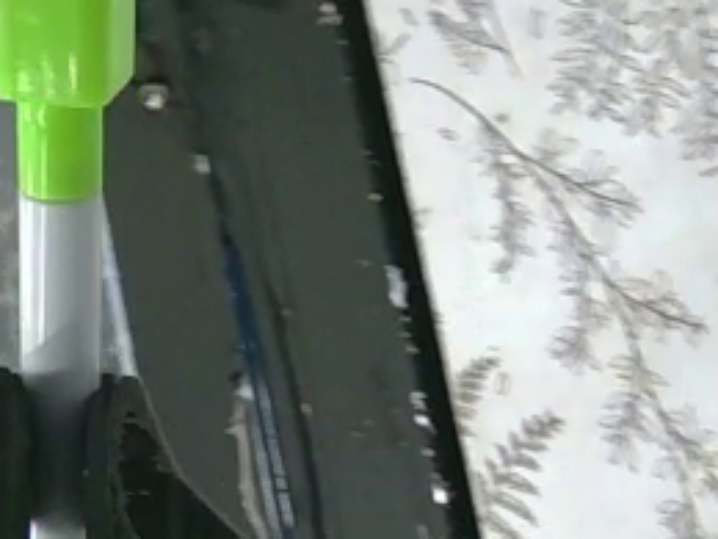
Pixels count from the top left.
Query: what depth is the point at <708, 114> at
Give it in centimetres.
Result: 24.2
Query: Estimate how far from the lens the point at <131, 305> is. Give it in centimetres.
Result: 38.4
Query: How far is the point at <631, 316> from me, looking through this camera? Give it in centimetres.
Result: 25.8
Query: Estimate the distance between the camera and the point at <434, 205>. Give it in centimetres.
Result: 29.1
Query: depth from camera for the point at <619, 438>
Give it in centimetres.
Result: 26.3
